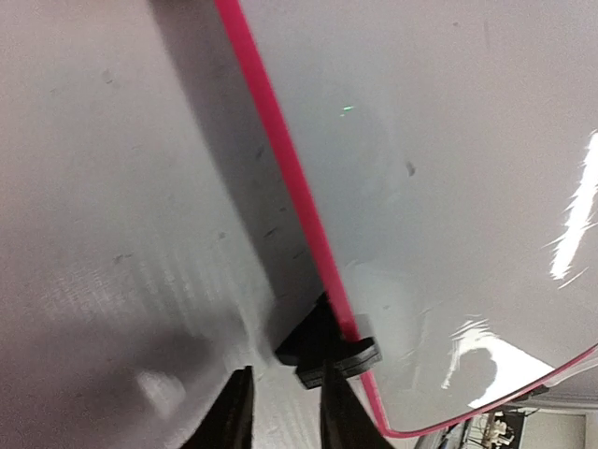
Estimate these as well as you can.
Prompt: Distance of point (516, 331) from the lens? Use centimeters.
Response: Close to 10.5 cm.

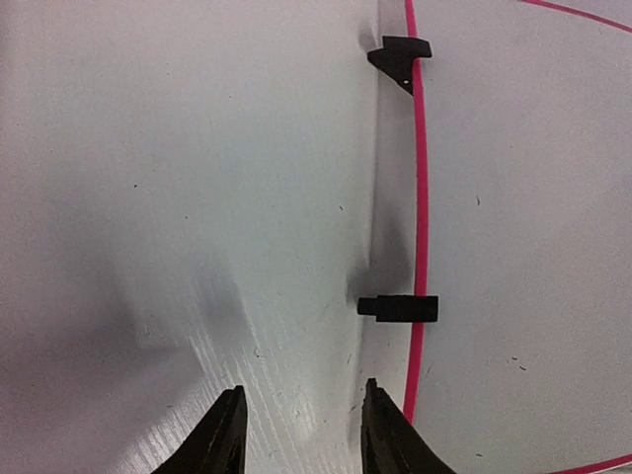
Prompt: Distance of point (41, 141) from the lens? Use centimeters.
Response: Close to 7.2 cm.

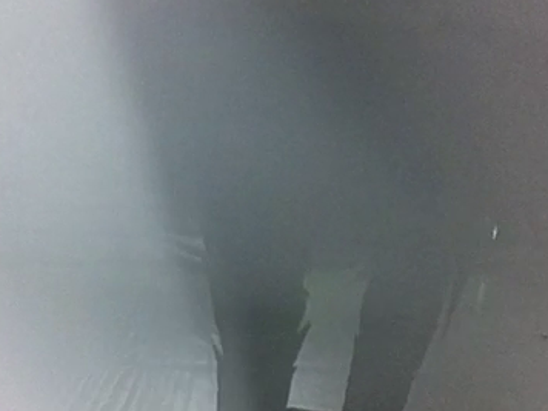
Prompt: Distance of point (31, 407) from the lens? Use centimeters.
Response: Close to 10.6 cm.

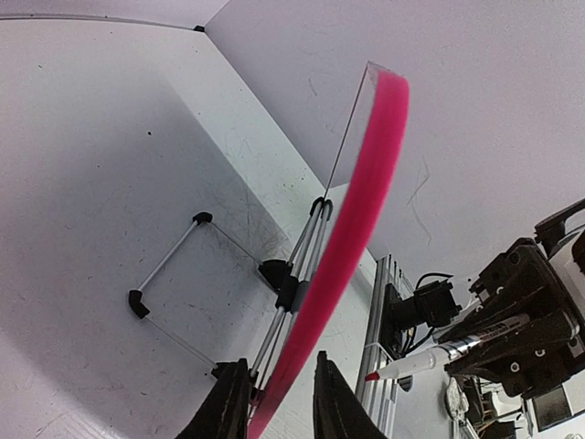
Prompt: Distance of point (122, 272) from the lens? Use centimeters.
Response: Close to 24.9 cm.

